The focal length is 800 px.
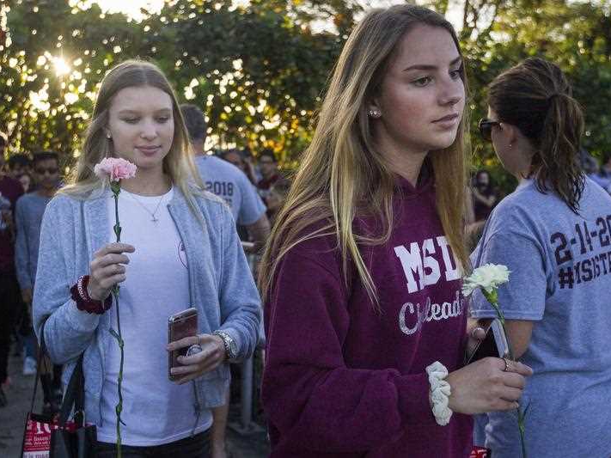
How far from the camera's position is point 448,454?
1.92 m

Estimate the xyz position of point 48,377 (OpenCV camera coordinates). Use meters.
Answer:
(-0.85, 0.49, 2.65)

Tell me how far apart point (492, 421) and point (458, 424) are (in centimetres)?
58

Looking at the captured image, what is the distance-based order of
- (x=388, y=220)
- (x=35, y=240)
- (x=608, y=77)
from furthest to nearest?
(x=608, y=77) → (x=35, y=240) → (x=388, y=220)

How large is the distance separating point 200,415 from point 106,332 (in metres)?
0.45

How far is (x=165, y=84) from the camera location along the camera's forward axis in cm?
292

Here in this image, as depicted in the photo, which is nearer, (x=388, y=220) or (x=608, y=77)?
(x=388, y=220)

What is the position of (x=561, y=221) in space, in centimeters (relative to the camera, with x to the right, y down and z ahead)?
(77, -2, 243)

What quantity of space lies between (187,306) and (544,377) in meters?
1.16

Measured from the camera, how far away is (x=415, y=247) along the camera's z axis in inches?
74.0

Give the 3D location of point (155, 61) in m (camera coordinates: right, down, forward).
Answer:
(-1.25, -1.40, 6.72)

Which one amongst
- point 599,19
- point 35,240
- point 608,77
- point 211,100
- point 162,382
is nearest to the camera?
point 162,382

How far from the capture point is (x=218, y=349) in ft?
8.51

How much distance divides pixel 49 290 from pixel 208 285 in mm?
517

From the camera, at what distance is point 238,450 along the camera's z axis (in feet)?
17.6

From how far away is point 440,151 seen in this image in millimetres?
2152

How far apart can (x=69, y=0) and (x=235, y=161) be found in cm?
318

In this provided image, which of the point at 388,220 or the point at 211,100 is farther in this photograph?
the point at 211,100

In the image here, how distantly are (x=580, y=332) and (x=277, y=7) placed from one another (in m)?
7.24

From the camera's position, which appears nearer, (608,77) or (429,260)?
(429,260)

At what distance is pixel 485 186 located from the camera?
35.7 ft

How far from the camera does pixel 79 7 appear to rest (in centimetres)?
690

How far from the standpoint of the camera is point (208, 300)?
2.75 m
